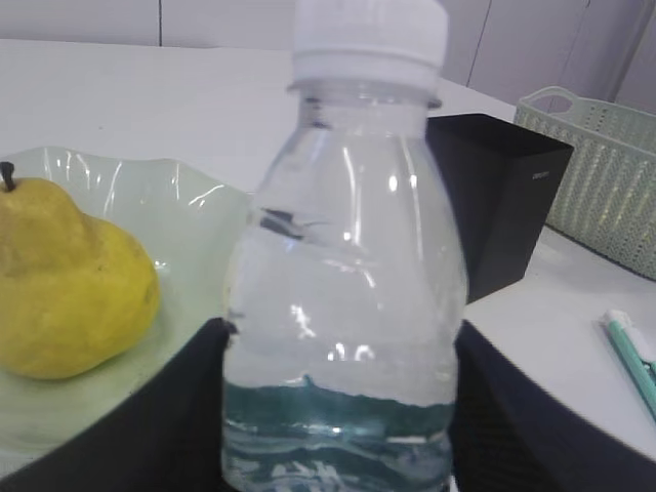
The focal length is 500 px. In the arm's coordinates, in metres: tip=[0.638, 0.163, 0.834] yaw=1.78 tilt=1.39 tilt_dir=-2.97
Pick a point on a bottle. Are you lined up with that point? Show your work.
Bottle: pixel (350, 284)
Where the gripper would land if lowered vertically: (337, 362)
Gap right in the picture ≈ -0.005 m (measured in the arm's xy plane; from this camera angle, the point appears right of the landing spot)
Gap up in the picture ≈ -0.012 m (measured in the arm's xy plane; from this camera angle, the point appears above the landing spot)
Picture right, in the arm's axes = (cos(yaw), sin(yaw)) = (cos(1.78), sin(1.78)) = (-0.208, 0.978)
Picture up, in the arm's axes = (-sin(yaw), cos(yaw)) = (-0.978, -0.208)
Move = gap right × picture right + gap up × picture up = -0.005 × (-0.208, 0.978) + (-0.012) × (-0.978, -0.208) = (0.013, -0.002) m
New position = tip + move = (0.638, 0.163) + (0.013, -0.002) = (0.651, 0.161) m
Length of the move = √(0.013² + (-0.002)²) = 0.013 m
Lined up (within 0.02 m)? 0.013 < 0.02, so yes
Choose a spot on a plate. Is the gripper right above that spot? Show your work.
Plate: pixel (188, 217)
Where the gripper would land if lowered vertically: (337, 362)
Gap right in the picture ≈ -0.074 m
Gap up in the picture ≈ 0.175 m
Picture right, in the arm's axes = (cos(yaw), sin(yaw)) = (cos(1.78), sin(1.78)) = (-0.208, 0.978)
Picture up, in the arm's axes = (-sin(yaw), cos(yaw)) = (-0.978, -0.208)
Move = gap right × picture right + gap up × picture up = -0.074 × (-0.208, 0.978) + 0.175 × (-0.978, -0.208) = (-0.156, -0.109) m
New position = tip + move = (0.638, 0.163) + (-0.156, -0.109) = (0.482, 0.054) m
Length of the move = √((-0.156)² + (-0.109)²) = 0.190 m
Lined up (within 0.02 m)? 0.190 ≥ 0.02, so no
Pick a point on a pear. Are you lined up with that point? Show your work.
Pear: pixel (80, 284)
Where the gripper would land if lowered vertically: (337, 362)
Gap right in the picture ≈ -0.092 m
Gap up in the picture ≈ 0.073 m
Picture right, in the arm's axes = (cos(yaw), sin(yaw)) = (cos(1.78), sin(1.78)) = (-0.208, 0.978)
Picture up, in the arm's axes = (-sin(yaw), cos(yaw)) = (-0.978, -0.208)
Move = gap right × picture right + gap up × picture up = -0.092 × (-0.208, 0.978) + 0.073 × (-0.978, -0.208) = (-0.052, -0.105) m
New position = tip + move = (0.638, 0.163) + (-0.052, -0.105) = (0.586, 0.058) m
Length of the move = √((-0.052)² + (-0.105)²) = 0.117 m
Lined up (within 0.02 m)? 0.117 ≥ 0.02, so no
